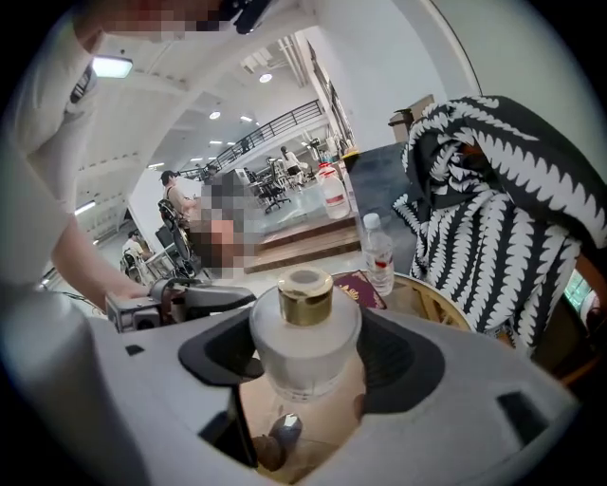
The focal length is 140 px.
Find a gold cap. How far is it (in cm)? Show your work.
Position in the image: (304, 288)
Edge pixels: (305, 267), (305, 326)
Size in the image = 326 - 267 = 59 px
Real size: about 3.0 cm
Depth = focal length * real size / size in the image = 140 * 3.0 / 59 = 7.1 cm
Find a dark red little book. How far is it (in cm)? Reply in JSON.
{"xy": [355, 284], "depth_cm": 38.4}
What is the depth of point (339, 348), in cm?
6.0
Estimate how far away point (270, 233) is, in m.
2.214
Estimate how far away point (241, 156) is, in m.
5.767
